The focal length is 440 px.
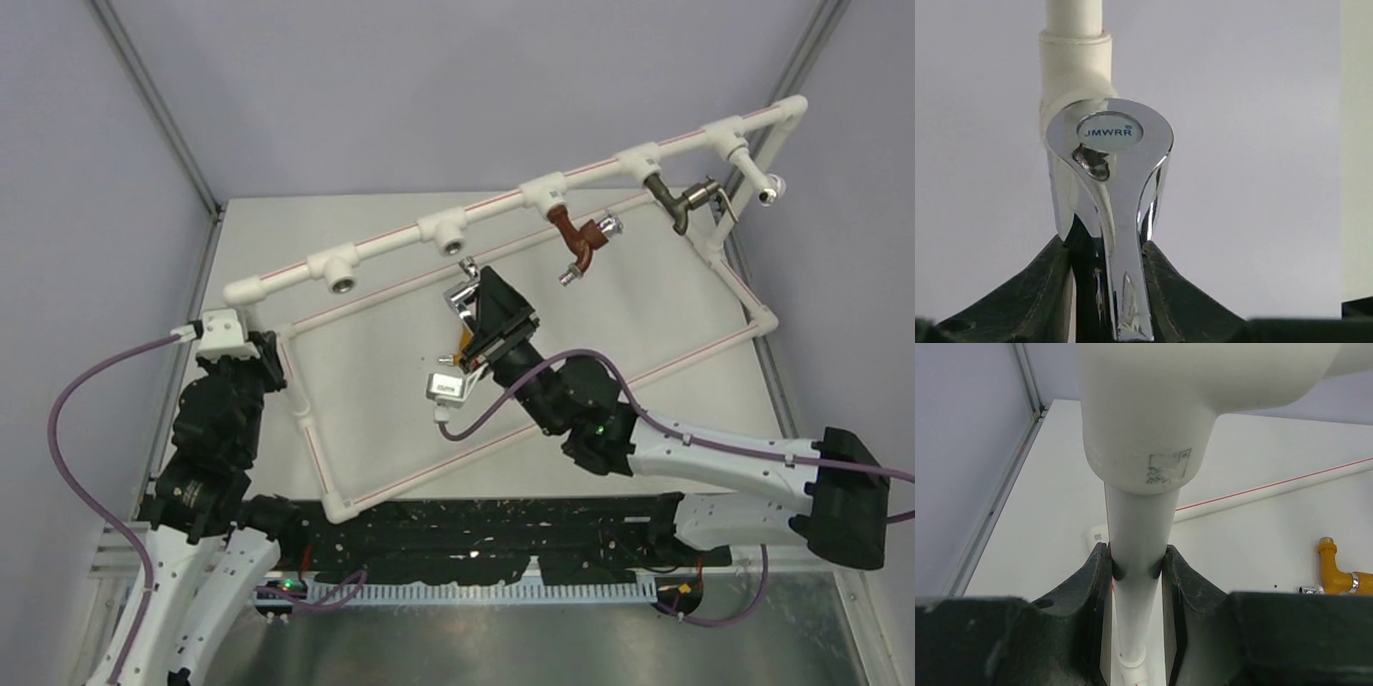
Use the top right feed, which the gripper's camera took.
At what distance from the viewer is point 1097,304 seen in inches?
4.27

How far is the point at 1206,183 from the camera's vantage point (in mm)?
744

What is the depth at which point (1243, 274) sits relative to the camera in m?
0.793

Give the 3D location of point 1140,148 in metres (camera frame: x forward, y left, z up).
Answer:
(0.127, 0.001, 0.007)

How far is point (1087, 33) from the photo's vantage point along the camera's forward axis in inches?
7.32

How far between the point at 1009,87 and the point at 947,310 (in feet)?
1.171

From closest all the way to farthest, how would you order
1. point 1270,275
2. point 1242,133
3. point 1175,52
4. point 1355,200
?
1. point 1175,52
2. point 1242,133
3. point 1270,275
4. point 1355,200

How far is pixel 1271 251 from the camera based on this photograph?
0.803 meters

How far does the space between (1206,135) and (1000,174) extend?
1.107ft

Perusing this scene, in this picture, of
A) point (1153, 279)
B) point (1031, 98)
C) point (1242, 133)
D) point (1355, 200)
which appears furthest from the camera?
point (1355, 200)

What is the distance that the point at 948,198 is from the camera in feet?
2.046

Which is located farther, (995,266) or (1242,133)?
(1242,133)

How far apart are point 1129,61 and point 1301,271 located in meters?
0.500

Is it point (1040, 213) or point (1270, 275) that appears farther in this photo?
point (1270, 275)

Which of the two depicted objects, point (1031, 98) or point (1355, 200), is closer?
point (1031, 98)

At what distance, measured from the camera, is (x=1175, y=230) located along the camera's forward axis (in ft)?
2.426

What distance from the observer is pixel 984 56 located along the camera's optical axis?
612 millimetres

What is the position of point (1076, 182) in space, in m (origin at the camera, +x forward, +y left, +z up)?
(0.115, 0.018, -0.003)

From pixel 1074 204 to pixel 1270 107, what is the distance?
0.691 meters

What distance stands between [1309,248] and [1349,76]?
0.353 m

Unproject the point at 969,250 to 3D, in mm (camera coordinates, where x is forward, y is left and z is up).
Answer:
(644, 266, -121)

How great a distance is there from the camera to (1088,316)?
109mm

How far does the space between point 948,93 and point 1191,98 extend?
370 millimetres
